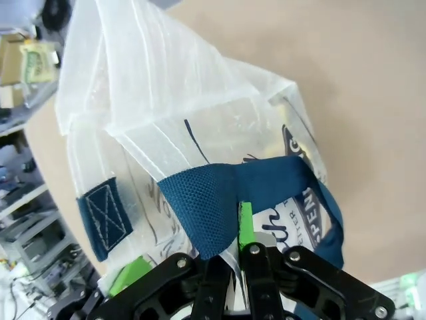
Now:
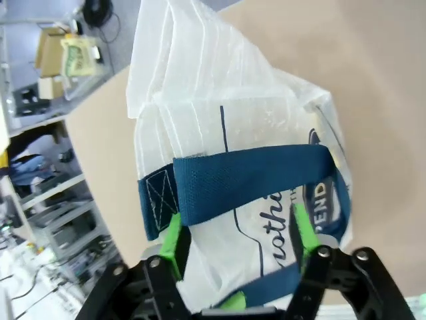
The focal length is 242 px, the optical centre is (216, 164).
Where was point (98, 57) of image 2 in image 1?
[57, 61]
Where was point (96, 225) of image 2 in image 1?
[65, 234]
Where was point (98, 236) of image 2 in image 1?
[68, 245]
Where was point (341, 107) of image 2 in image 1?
[304, 99]
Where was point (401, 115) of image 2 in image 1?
[366, 104]
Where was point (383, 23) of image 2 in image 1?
[345, 14]
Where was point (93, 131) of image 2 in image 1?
[53, 139]
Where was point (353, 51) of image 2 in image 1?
[315, 43]
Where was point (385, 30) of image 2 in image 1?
[348, 20]
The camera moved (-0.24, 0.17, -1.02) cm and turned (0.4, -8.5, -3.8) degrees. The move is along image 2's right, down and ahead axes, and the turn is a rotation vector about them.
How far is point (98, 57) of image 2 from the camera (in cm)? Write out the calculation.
Same point in image 1: (57, 61)
Lens distortion: too large to triangulate
Depth ≈ 158.3 cm
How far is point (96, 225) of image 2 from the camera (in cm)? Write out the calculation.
Same point in image 1: (65, 234)
Lens distortion: too large to triangulate
Depth ≈ 223.7 cm
